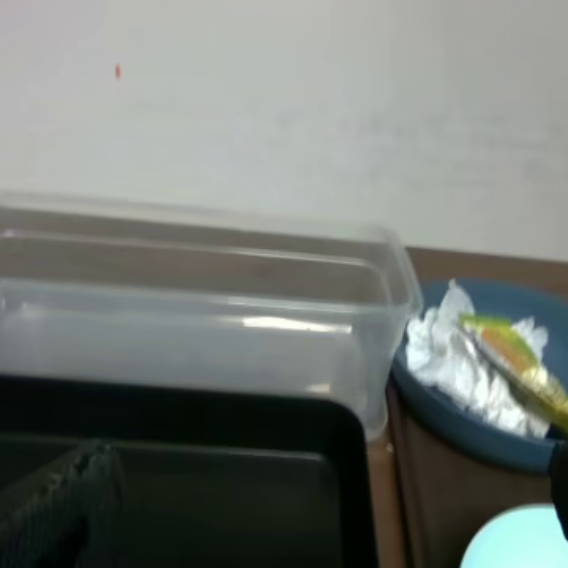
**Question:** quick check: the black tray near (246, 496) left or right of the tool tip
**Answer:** Left.

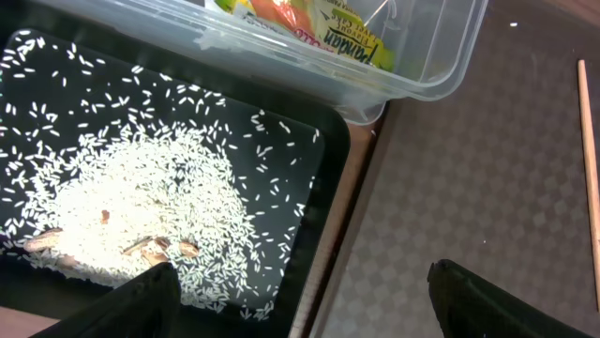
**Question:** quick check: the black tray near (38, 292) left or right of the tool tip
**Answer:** Left.

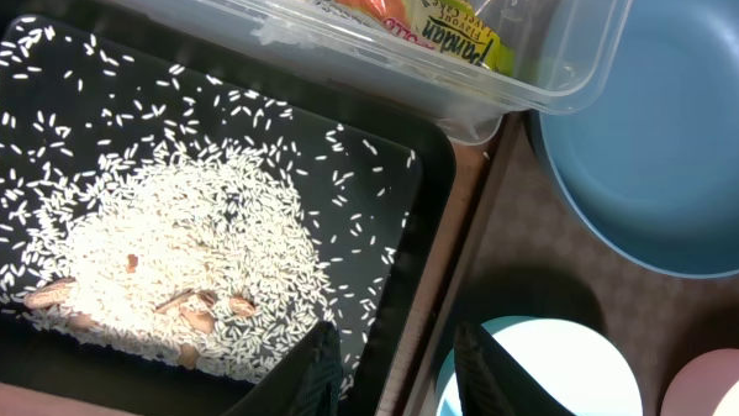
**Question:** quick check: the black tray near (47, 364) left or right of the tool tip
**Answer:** Left.

